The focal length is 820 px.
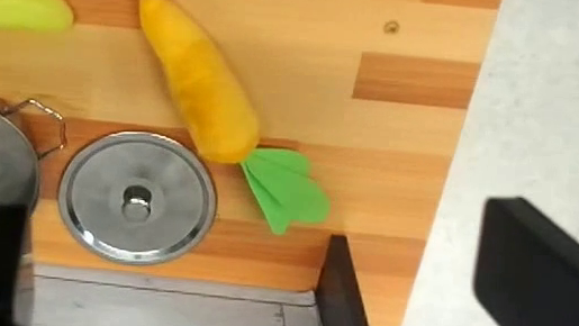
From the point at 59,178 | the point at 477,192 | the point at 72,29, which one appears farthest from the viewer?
the point at 477,192

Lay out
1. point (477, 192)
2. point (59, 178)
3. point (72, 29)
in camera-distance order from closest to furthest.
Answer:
point (72, 29), point (59, 178), point (477, 192)

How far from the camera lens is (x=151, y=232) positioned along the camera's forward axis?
1.699 ft

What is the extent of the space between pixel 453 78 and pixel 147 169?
183mm

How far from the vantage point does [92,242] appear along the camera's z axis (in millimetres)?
510

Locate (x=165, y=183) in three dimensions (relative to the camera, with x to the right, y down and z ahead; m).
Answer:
(-0.075, 0.013, 0.502)

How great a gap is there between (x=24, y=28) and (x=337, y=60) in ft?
0.582

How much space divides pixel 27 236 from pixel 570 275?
0.088 m

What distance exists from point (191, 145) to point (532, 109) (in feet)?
2.393

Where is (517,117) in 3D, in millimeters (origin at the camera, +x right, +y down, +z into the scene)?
(283, -59, 1133)

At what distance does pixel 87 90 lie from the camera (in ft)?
1.555

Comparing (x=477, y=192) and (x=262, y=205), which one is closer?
(x=262, y=205)

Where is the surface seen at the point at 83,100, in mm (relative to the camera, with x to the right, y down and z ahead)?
(-121, -37, 477)

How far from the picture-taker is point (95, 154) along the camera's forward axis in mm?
491

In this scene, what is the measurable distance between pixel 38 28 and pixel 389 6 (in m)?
0.192

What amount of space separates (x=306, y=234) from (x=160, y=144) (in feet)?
0.371

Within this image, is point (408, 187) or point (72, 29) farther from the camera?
point (408, 187)

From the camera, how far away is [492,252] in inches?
6.61

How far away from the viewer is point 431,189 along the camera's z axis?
52.6 centimetres

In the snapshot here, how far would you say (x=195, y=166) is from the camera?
1.628 ft

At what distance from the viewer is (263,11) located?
1.512ft

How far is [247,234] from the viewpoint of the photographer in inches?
20.97
